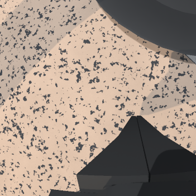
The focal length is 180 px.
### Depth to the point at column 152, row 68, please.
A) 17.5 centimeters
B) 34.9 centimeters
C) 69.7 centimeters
A

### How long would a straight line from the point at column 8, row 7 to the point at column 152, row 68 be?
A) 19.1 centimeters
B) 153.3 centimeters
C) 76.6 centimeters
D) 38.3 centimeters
A

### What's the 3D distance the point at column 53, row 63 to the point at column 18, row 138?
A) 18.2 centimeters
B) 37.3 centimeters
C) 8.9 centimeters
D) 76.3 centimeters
C

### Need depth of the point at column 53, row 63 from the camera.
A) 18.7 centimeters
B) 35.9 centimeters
A

